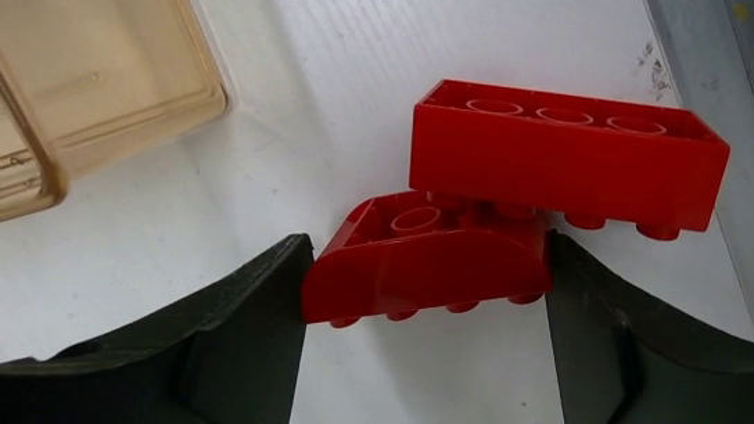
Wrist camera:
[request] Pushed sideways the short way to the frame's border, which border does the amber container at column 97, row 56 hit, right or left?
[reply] Left
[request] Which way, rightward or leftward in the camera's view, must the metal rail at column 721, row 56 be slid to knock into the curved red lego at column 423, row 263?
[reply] Leftward
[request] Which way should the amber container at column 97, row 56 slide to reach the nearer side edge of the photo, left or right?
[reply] Left
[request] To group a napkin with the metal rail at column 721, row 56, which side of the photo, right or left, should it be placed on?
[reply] Right
